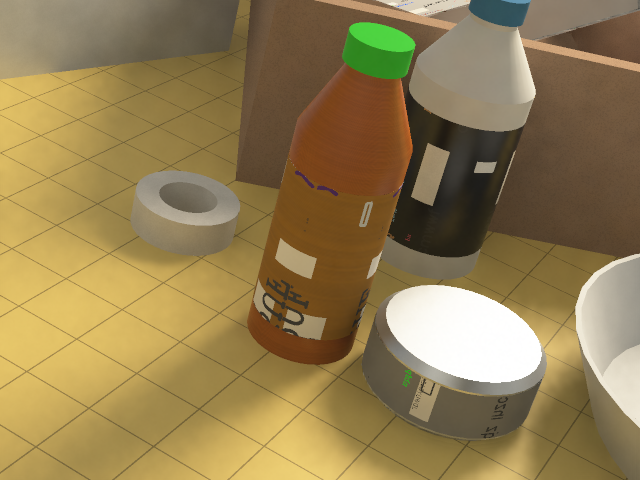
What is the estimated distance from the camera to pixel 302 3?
0.694m

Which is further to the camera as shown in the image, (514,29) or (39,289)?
(514,29)

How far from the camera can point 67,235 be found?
65.7 centimetres

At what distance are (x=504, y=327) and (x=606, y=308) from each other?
8.1 cm

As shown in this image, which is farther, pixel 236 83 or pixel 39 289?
pixel 236 83

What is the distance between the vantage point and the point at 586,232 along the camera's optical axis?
2.535 ft

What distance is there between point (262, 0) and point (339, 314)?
31.2cm

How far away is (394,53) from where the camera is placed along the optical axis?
1.776 feet

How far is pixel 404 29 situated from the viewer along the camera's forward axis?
70.2cm

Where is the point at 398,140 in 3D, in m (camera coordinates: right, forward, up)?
(0.035, 0.561, 0.044)

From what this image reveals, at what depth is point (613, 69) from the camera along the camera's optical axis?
717 mm

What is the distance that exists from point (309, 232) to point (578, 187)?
0.244 metres

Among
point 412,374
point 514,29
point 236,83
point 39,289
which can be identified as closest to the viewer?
point 412,374

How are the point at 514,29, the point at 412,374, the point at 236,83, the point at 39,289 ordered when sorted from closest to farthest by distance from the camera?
1. the point at 412,374
2. the point at 39,289
3. the point at 514,29
4. the point at 236,83

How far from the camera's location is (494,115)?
0.656m

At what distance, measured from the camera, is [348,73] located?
554 mm

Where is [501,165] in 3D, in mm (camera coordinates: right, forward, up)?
(98, 680, 40)

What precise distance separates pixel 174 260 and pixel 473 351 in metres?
0.169

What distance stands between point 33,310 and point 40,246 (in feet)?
0.185

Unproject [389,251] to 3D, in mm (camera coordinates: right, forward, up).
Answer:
(39, 706, -6)

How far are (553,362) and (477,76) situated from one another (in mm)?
155

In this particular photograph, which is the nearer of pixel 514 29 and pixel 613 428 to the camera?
pixel 613 428

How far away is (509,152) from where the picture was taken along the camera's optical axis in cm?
67.9
